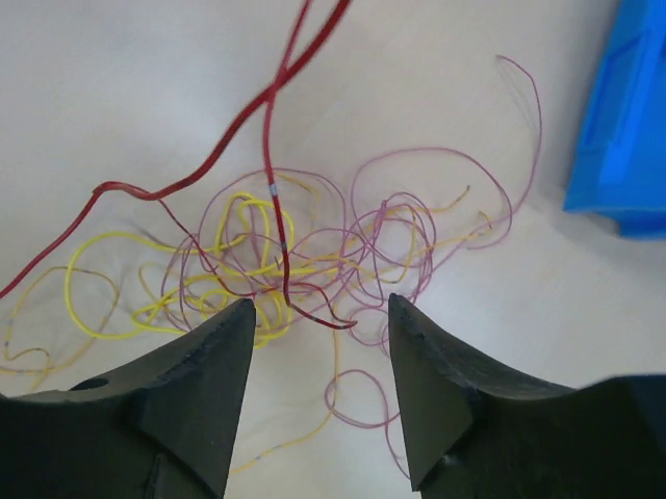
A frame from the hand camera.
How far do I shift left or right to line up with the divided blue bin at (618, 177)?
The side offset from the fingertips to the divided blue bin works out to 17.5 cm to the right.
Tell me the along-axis distance from the gripper's tips to the divided blue bin.
The remaining forward travel before the fingers are even with the divided blue bin is 10.8 cm.
